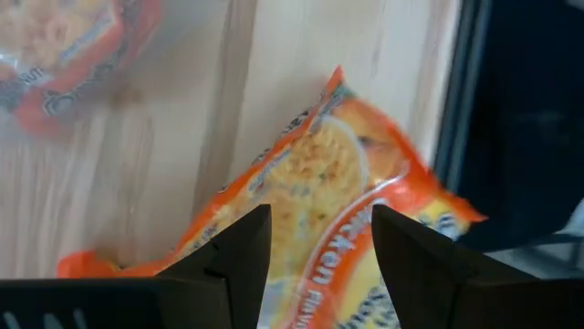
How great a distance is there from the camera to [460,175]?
0.750 ft

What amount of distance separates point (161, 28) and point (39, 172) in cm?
9.2

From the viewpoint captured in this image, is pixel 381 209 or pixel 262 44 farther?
pixel 262 44

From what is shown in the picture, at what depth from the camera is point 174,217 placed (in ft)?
0.525

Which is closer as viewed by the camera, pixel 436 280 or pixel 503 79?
pixel 436 280

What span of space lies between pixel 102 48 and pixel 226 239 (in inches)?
5.05

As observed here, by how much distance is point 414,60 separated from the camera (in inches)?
8.10

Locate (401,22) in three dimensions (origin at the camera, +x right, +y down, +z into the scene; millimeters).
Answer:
(73, -99, 200)

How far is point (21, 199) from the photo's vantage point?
0.449 feet

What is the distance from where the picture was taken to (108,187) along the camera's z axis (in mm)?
148

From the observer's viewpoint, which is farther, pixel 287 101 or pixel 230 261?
pixel 287 101

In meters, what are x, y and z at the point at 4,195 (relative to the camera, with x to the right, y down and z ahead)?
(-0.134, 0.013, 0.135)

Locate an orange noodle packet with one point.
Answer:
(338,191)

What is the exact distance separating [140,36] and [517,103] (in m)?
0.283

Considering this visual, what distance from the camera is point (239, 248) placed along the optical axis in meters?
0.071

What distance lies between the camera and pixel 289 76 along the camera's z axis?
176 millimetres

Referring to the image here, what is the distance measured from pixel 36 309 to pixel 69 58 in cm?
14.6

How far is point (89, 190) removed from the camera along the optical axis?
0.477 ft
